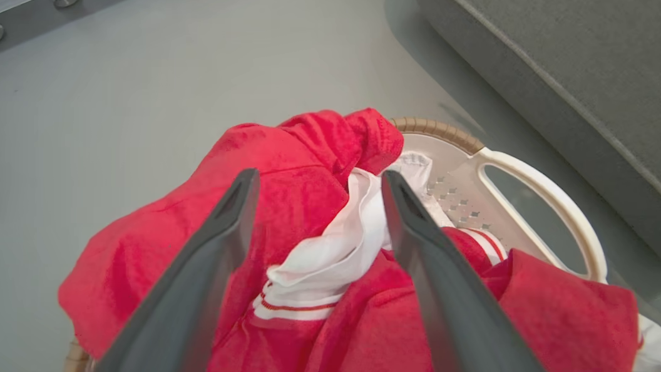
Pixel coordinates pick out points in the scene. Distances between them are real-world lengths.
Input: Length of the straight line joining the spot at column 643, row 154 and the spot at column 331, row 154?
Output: 0.289 m
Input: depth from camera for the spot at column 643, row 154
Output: 0.270 m
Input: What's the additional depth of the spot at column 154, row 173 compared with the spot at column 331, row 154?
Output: 0.139 m
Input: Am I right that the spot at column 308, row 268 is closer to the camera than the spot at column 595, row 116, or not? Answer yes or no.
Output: yes
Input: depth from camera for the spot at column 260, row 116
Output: 0.374 m
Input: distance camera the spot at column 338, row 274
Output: 0.181 m
